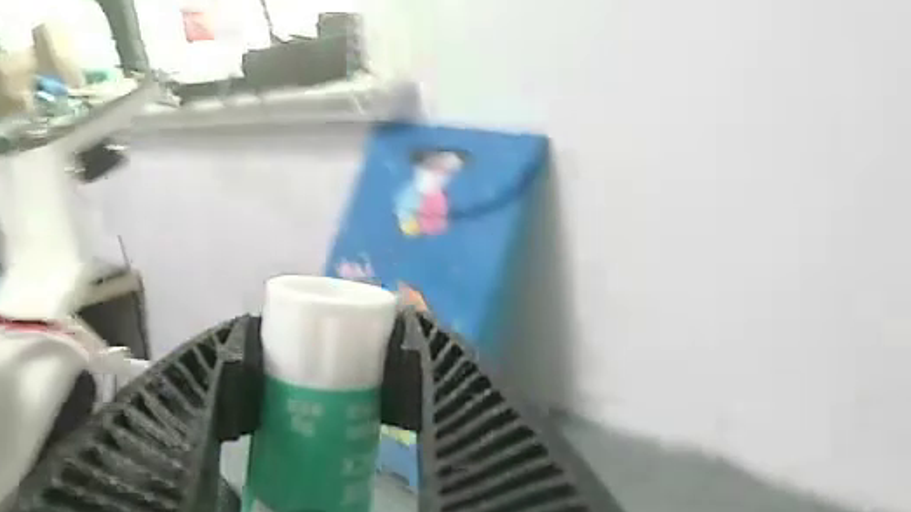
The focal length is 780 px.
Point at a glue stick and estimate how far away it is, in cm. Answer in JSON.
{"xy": [314, 443], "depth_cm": 11.3}
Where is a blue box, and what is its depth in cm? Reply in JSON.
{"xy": [450, 242], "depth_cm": 60.6}
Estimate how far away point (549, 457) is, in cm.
9.1
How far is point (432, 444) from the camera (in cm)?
9.6
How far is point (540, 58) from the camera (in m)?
0.57
